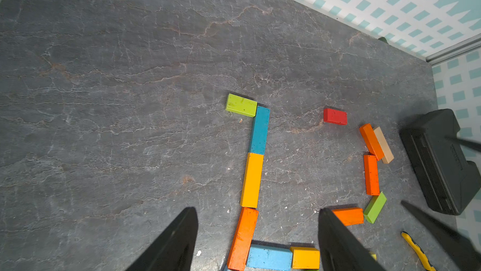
the red block near <334, 116> from gripper fingertips: 39.1cm
the light blue body block near <270, 258> lateral position vs fingertips: right 2.6cm
the light blue body block near <270, 258> observed depth: 31.5cm
